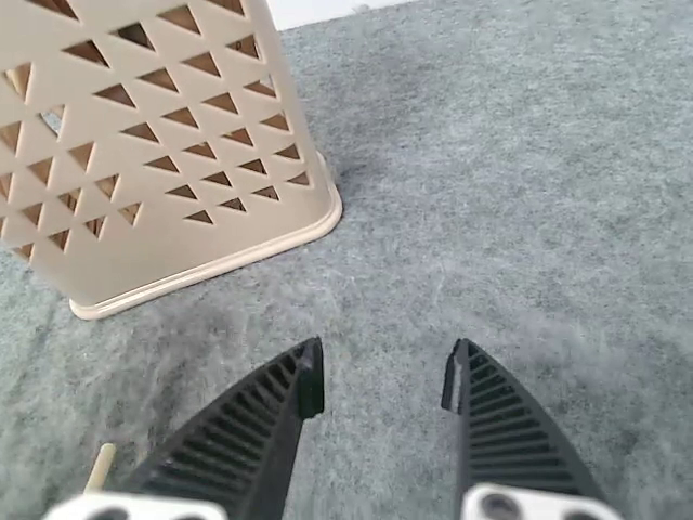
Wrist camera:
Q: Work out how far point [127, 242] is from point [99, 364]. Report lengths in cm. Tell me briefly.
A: The 3D distance between point [127, 242] and point [99, 364] comes to 5.8 centimetres.
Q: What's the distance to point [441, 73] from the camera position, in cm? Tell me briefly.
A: In camera coordinates, point [441, 73] has a depth of 31.1 centimetres.
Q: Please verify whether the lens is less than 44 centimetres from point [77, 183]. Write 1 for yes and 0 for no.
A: 1
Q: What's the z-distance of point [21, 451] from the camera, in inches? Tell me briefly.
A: Point [21, 451] has a depth from the camera of 8.2 inches.
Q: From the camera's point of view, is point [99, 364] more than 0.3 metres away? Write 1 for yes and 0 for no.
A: 0
